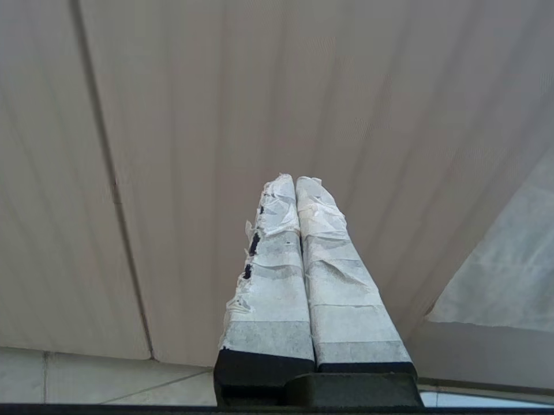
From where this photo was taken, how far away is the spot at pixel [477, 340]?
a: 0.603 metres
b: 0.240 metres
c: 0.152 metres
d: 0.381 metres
a
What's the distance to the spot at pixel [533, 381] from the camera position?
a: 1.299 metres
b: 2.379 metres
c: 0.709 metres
c
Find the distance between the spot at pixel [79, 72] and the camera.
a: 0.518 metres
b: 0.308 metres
b
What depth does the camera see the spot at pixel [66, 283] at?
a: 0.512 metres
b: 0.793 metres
a
